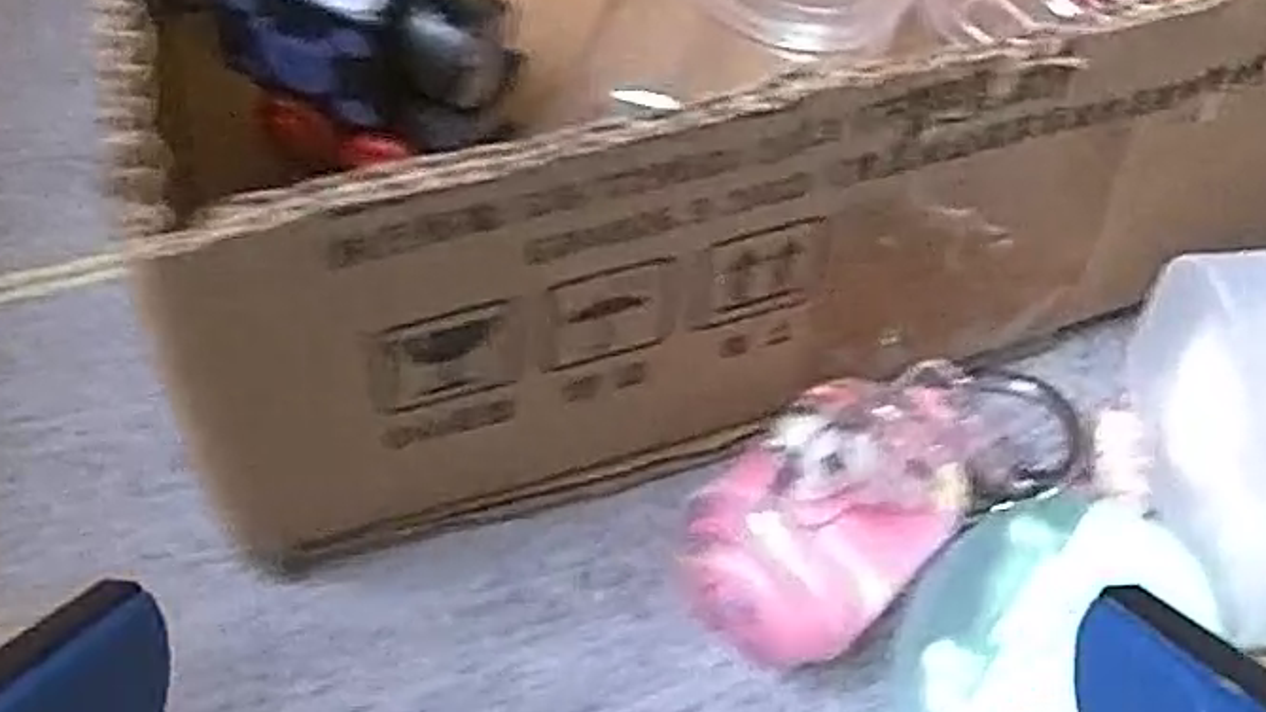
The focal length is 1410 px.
So how far away from us is the pink keychain toy at (852, 491) in this picture? (in cm)
21.0 centimeters
I'd like to know the width of the pink keychain toy at (852, 491). (in cm)
3.2 centimeters
What distance separates the cardboard box at (411, 345) from the pink keychain toy at (852, 491)? (in cm)
7.0 centimeters
From this vantage point, how far off is the cardboard box at (411, 345)? (in cm)
19.4 centimeters
